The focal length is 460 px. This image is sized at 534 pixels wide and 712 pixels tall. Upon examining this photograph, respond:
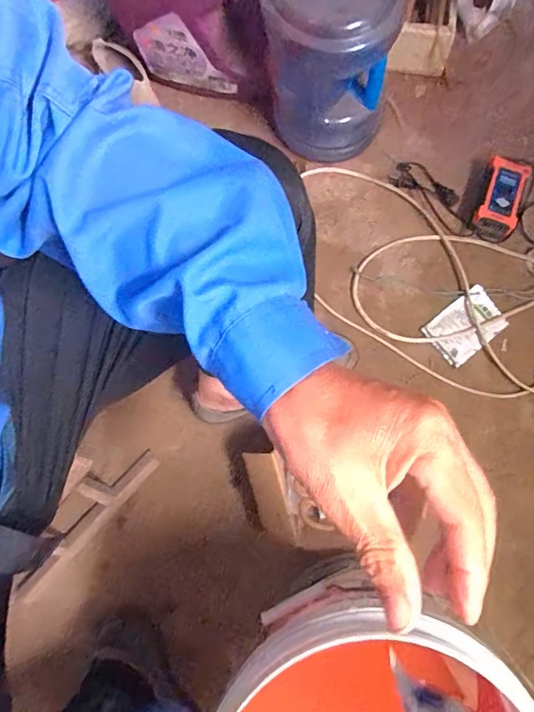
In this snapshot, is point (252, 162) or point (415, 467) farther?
point (252, 162)

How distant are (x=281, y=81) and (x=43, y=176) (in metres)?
0.530

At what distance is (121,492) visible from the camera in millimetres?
783

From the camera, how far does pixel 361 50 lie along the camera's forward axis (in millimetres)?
584

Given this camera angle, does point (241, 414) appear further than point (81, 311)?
Yes

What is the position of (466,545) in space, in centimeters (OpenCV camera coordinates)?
(9.3, 8.7, 20.8)

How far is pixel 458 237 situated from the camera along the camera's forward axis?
0.771 metres

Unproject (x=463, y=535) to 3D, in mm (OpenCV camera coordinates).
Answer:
(92, 83, 209)

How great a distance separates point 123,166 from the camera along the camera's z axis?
0.940 feet

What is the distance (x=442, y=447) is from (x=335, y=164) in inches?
28.73

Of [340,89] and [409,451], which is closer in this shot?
[409,451]

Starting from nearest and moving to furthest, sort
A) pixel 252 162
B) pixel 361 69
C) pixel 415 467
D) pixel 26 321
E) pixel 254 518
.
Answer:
pixel 415 467, pixel 252 162, pixel 26 321, pixel 361 69, pixel 254 518

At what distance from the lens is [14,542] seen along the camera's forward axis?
1.285ft

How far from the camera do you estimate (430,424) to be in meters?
0.211

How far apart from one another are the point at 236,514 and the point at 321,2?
740 mm

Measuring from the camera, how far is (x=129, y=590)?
73.5 cm

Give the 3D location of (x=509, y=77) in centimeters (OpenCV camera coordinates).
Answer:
(46.5, -53.2, 81.0)

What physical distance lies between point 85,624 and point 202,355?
0.620 m

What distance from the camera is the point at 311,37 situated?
57.2 centimetres

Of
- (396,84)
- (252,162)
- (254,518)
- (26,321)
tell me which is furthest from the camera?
(396,84)

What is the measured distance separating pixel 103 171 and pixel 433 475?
9.86 inches

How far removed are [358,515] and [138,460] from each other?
2.054 feet

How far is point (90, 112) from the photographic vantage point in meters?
0.276
